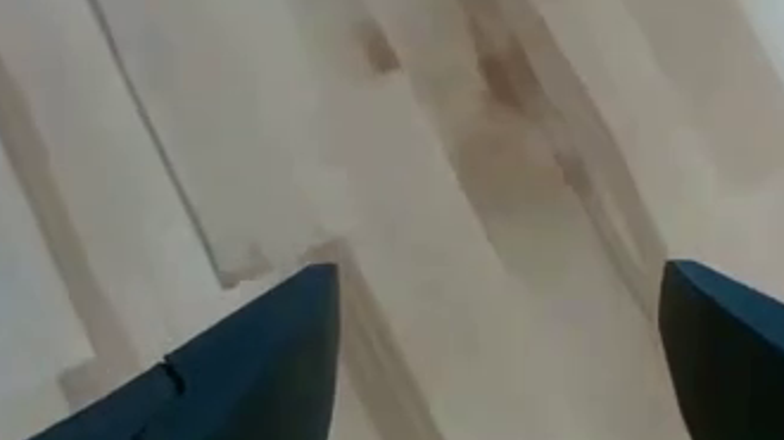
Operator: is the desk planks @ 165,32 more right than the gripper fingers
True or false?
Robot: False
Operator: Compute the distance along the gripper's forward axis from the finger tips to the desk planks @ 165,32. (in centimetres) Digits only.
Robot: 17
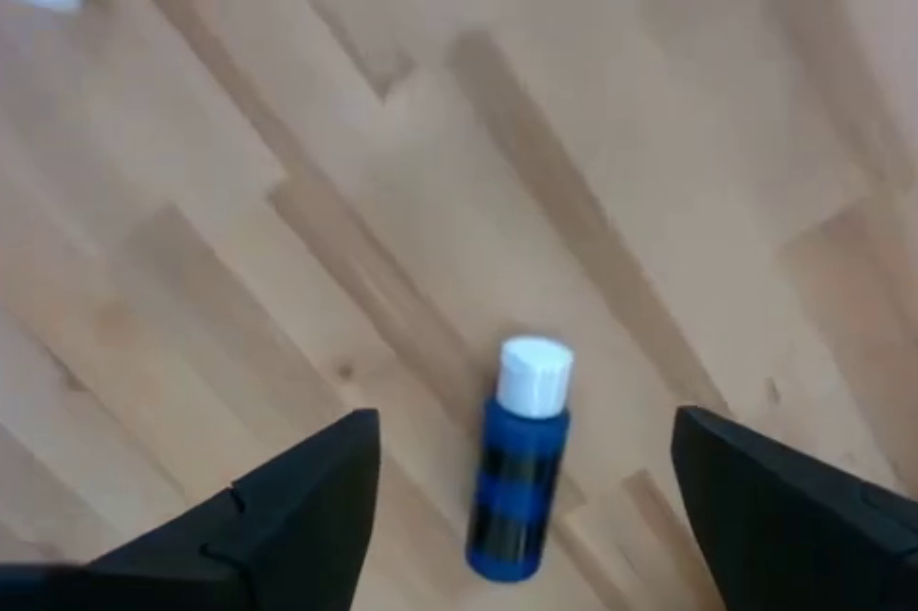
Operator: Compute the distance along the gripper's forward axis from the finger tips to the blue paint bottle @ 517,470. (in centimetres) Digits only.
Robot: 10
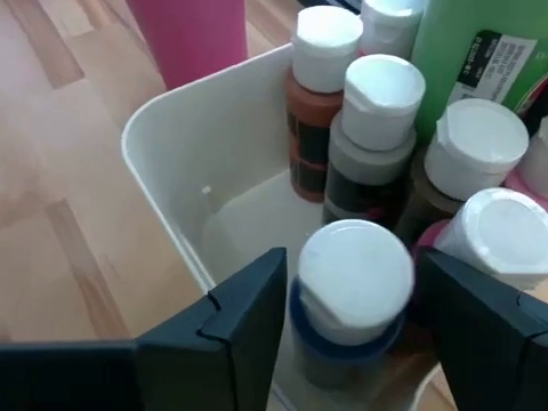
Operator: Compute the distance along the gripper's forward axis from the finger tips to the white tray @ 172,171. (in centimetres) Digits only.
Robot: 6
